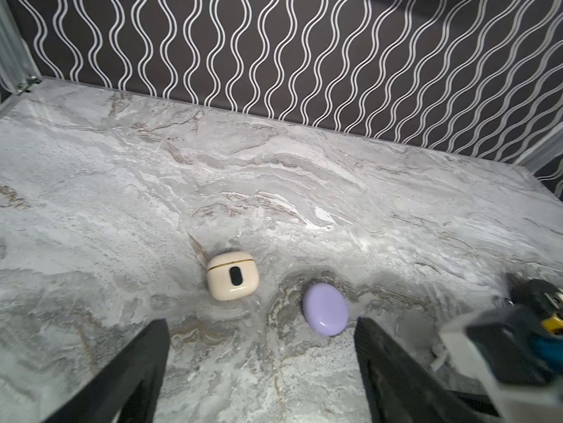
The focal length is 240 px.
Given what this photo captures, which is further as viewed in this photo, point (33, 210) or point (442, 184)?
point (442, 184)

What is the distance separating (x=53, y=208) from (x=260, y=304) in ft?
0.833

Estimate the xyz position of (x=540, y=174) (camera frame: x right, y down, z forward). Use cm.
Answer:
(71.1, -9.7, 70.5)

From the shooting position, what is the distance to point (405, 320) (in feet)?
0.990

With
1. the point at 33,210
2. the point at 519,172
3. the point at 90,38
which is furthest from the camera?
the point at 519,172

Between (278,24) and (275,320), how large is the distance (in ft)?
1.432

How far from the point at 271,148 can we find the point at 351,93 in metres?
0.228

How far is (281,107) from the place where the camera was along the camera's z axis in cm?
50.9

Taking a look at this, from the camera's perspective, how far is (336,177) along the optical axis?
42.8cm

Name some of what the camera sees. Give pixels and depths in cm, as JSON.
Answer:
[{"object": "cream case", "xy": [233, 275], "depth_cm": 24.4}]

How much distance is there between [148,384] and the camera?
0.269 feet

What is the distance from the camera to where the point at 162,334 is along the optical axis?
9.0 centimetres

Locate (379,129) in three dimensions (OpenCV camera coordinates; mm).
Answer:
(235, -188, 586)

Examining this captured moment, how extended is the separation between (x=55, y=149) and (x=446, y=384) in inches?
21.14

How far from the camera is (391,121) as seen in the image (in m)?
0.573

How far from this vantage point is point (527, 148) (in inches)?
27.37

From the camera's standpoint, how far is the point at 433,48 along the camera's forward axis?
18.43 inches

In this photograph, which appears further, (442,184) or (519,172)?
(519,172)
